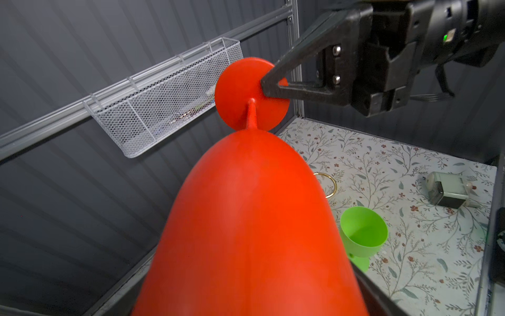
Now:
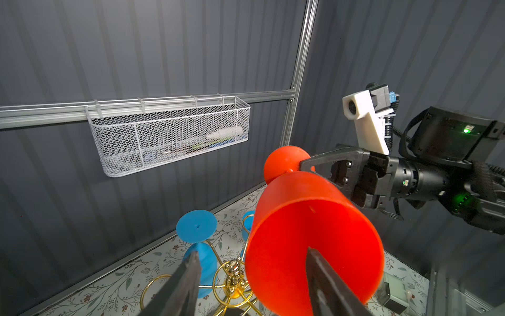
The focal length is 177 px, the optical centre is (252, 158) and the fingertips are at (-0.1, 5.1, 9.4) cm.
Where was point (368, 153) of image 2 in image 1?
[370, 12]
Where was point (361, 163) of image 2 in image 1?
[359, 40]
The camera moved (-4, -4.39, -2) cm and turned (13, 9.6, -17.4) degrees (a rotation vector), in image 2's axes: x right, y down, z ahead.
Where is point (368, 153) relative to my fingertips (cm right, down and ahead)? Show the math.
In image 1: (370, 12)
Lens distortion: small, but non-square pixels can throw off triangulation
Depth ~ 23.6 cm
Right of the camera ~ 15.5 cm
Down from the camera ~ -0.5 cm
From the fingertips = (right, down, depth) - fingertips = (15.5, -0.5, 23.6) - (-0.1, 5.1, 9.4) = (15.6, -5.6, 14.2) cm
Between the fingers? no
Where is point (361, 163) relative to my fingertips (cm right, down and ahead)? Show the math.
In image 1: (359, 40)
Lens distortion: small, but non-square pixels can throw off triangulation
Depth ~ 23.9 cm
Right of the camera = (x - centre x) * depth / focal length = (361 - 252) * 23.9 / 177 = 14.7 cm
Down from the camera = (y - centre y) * depth / focal length = (163 - 158) * 23.9 / 177 = 0.7 cm
From the fingertips = (right, down, depth) - fingertips = (14.7, 0.7, 23.9) - (-0.1, 5.1, 9.4) = (14.8, -4.4, 14.5) cm
Between the fingers? no
